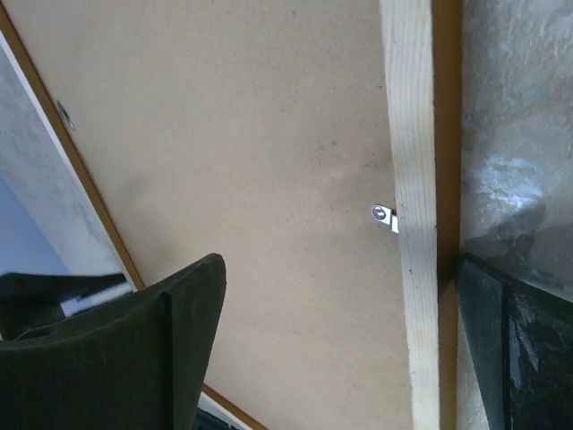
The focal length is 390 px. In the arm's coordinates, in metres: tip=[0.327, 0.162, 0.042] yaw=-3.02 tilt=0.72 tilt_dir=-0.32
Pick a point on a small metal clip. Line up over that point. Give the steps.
Small metal clip: pixel (382, 214)
Going straight down, the gripper lands at: (378, 229)
Offset right in the image ≈ 0.002 m
Offset up in the image ≈ 0.009 m
Image right, in the arm's axes = (cos(yaw), sin(yaw)) = (cos(-3.02), sin(-3.02)) = (-0.993, -0.121)
Image up, in the arm's axes = (-sin(yaw), cos(yaw)) = (0.121, -0.993)
Move = offset right * image right + offset up * image up = 0.002 * (-0.993, -0.121) + 0.009 * (0.121, -0.993) = (-0.001, -0.009) m
Goal = tip + move = (0.327, 0.162) + (-0.001, -0.009) = (0.326, 0.153) m
Length of the move = sqrt((-0.001)^2 + (-0.009)^2) = 0.009 m
Lined up to begin with (within 0.02 m)? 0.009 < 0.02, so yes
